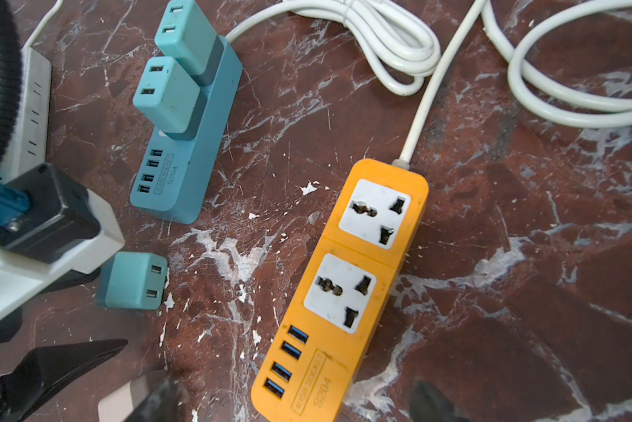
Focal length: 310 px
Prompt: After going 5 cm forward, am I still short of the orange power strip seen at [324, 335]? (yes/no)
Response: Yes

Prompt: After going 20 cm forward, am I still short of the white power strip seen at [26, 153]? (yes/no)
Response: Yes

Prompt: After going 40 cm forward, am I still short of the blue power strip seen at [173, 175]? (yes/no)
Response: No

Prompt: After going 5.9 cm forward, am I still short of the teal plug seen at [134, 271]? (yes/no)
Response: Yes

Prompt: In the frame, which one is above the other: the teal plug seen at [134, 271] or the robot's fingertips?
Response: The teal plug seen at [134, 271]

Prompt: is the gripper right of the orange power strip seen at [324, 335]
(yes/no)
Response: No

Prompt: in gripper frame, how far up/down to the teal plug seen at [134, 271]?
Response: Down 5.3 cm

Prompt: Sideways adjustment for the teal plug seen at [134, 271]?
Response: Left 12.5 cm

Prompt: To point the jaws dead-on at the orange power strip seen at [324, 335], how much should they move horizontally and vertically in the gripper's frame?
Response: Right 1.8 cm, then down 4.7 cm

